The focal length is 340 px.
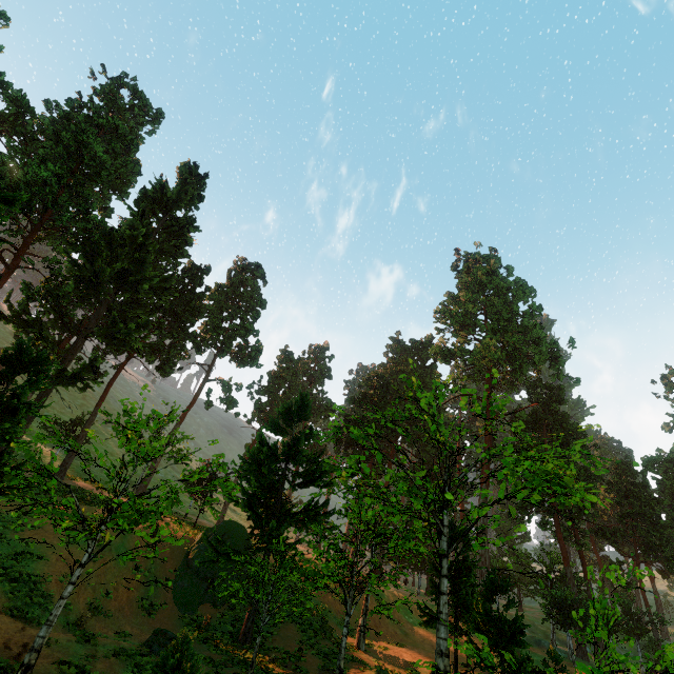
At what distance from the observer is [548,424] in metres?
46.8

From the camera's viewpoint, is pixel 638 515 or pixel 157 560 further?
pixel 638 515

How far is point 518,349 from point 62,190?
51.2 metres

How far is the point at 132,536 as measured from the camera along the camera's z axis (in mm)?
20438

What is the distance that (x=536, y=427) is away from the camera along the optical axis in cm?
4538

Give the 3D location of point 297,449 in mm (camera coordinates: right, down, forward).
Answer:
(-2518, 7150, 21484)

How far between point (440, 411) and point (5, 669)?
5019 cm

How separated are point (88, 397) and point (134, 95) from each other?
47056mm

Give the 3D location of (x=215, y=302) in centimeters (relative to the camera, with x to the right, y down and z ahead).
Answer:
(-1509, -425, 4181)

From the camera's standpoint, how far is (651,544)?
42.4 metres

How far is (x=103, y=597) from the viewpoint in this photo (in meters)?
17.0

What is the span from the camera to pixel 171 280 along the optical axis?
31688 millimetres

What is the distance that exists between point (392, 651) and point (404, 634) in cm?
577

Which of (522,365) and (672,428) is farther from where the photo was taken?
(672,428)

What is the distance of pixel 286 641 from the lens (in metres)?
19.3

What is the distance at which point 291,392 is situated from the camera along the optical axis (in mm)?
48344

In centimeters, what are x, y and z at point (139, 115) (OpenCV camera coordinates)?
(-2360, -2650, 4028)

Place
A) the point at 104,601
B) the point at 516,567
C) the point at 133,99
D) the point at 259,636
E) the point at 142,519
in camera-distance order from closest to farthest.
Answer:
1. the point at 142,519
2. the point at 259,636
3. the point at 104,601
4. the point at 133,99
5. the point at 516,567

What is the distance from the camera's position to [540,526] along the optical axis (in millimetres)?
37438

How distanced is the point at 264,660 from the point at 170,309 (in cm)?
2837

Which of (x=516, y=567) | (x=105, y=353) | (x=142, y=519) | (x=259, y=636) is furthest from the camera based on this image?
(x=516, y=567)

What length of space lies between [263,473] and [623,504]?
54017 millimetres

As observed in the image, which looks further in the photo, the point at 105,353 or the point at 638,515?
the point at 638,515
